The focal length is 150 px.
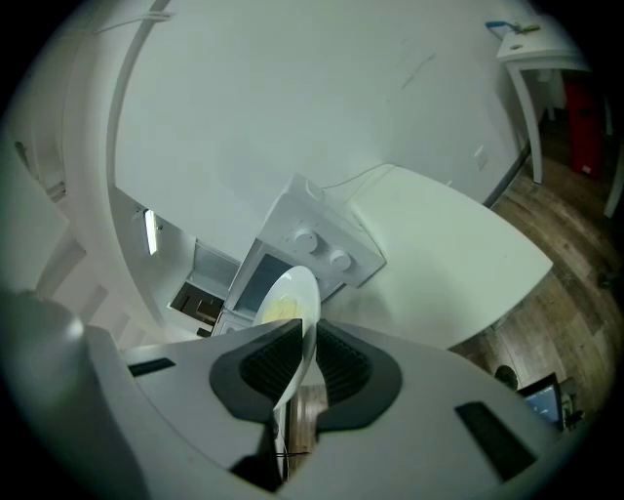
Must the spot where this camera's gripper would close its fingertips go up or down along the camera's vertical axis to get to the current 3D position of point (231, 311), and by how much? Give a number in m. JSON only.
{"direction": "down", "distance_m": 0.151}

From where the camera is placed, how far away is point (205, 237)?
0.77m

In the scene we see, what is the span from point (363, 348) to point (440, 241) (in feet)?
0.91

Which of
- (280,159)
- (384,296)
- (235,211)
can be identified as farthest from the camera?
(235,211)

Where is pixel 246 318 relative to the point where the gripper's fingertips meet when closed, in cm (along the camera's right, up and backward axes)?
(-21.8, -18.3, -34.8)

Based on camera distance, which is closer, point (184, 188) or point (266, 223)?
point (266, 223)

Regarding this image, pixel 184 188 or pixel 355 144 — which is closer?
pixel 355 144

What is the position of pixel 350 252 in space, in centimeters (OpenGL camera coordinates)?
(7.3, -0.5, -27.6)

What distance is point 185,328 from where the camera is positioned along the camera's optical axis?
281.8cm

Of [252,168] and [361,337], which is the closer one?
[361,337]

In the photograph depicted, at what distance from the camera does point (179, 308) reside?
307.1 centimetres

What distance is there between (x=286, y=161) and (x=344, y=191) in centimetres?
27.3

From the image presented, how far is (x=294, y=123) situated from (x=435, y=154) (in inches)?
24.35

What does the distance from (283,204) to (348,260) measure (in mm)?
155

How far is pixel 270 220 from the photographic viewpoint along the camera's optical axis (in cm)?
22.9

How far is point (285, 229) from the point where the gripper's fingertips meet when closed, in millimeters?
164

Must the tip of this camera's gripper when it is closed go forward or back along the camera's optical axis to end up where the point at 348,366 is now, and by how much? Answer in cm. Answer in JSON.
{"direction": "back", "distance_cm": 3.8}

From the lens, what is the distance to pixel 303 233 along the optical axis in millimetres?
239

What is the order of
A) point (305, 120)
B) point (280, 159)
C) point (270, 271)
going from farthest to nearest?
point (280, 159)
point (305, 120)
point (270, 271)

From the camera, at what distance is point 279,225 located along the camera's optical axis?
23.5 cm

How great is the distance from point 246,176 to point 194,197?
31.9 centimetres

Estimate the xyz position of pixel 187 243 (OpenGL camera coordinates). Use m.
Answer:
(-3.312, 0.163, -3.255)

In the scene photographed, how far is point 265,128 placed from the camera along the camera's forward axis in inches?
17.69

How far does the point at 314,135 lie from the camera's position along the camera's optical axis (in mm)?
472

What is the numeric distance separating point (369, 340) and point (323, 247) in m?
0.20

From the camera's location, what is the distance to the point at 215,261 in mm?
3701

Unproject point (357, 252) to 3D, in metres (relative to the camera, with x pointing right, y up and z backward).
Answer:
(0.087, -0.005, -0.277)
